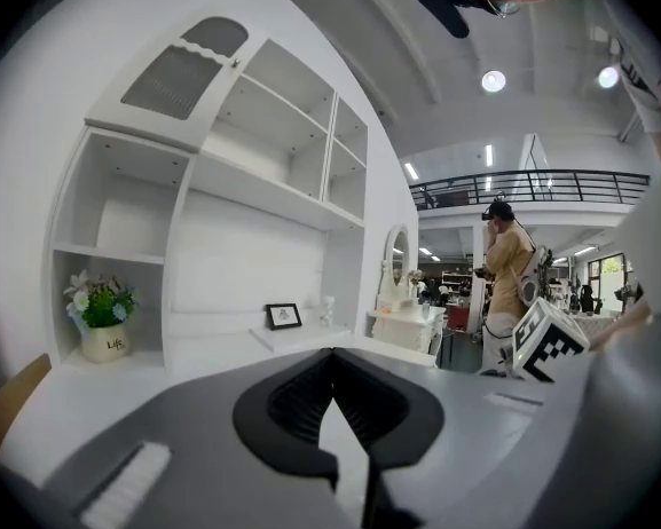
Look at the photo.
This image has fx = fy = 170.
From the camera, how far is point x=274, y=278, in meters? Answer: 0.75
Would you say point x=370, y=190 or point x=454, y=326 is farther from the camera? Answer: point x=454, y=326
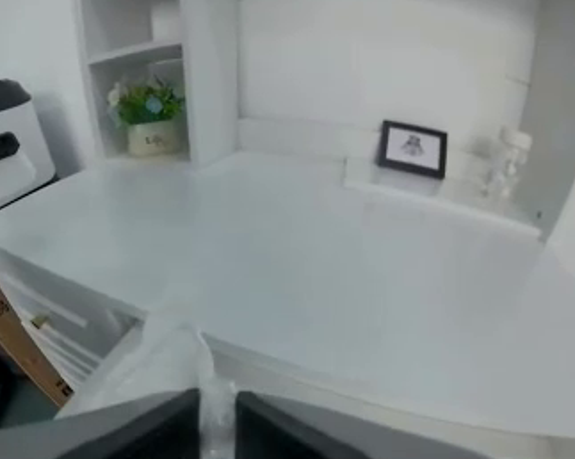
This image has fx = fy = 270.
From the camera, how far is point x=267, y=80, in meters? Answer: 0.65
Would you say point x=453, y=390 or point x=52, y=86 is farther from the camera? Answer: point x=52, y=86
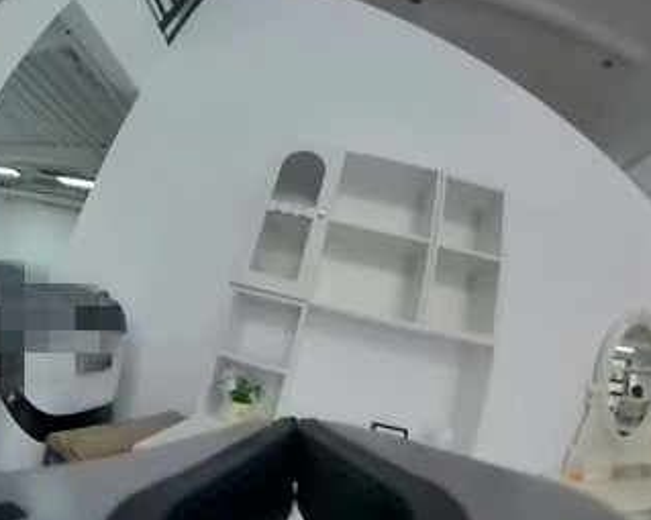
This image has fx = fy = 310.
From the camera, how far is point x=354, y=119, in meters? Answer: 1.58
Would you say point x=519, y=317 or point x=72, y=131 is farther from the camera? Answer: point x=72, y=131
